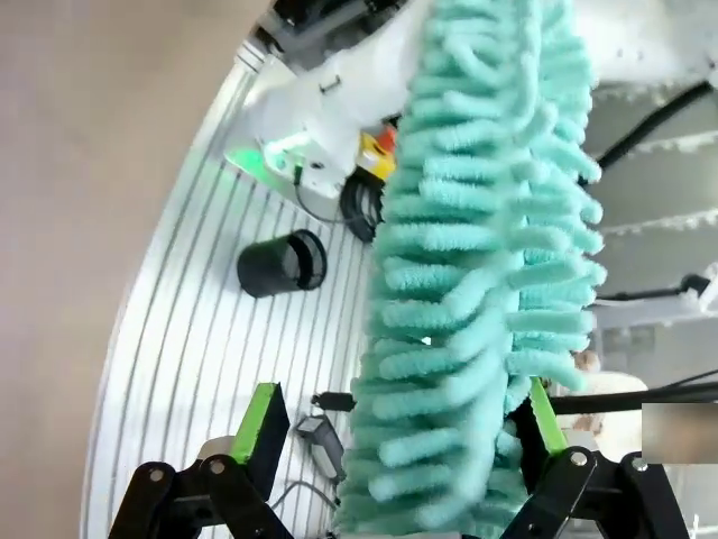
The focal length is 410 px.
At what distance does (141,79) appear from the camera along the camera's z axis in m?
0.312

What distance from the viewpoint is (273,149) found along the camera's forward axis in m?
0.578

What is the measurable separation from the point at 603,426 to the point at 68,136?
1.398 metres

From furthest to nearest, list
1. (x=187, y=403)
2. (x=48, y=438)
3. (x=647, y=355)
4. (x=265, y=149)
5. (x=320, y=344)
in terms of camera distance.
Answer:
(x=647, y=355)
(x=320, y=344)
(x=265, y=149)
(x=187, y=403)
(x=48, y=438)

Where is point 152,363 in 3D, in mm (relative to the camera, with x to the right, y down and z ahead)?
(-245, 104, 432)

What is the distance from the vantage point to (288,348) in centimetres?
60.4

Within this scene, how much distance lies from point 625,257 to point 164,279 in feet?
7.717

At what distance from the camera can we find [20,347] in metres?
0.212

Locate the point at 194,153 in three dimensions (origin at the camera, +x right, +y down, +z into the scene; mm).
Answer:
(-226, -168, 511)

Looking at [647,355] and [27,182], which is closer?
[27,182]

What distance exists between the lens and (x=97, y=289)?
269 mm

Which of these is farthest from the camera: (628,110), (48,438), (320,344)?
(628,110)

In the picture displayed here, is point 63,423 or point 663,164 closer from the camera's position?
point 63,423

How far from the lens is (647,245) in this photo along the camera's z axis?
6.278 ft

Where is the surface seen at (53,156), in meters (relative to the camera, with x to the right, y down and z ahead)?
(-0.239, -0.093, 0.244)

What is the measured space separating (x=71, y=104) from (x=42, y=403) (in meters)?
0.236

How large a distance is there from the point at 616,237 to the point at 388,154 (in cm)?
195.5

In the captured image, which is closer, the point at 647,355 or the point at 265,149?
the point at 265,149

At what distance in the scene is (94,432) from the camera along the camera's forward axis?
0.361 meters

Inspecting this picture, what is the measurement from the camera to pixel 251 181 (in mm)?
583

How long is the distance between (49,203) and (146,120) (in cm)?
12.0

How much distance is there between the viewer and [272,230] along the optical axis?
1.985ft

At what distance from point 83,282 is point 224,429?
0.308 m
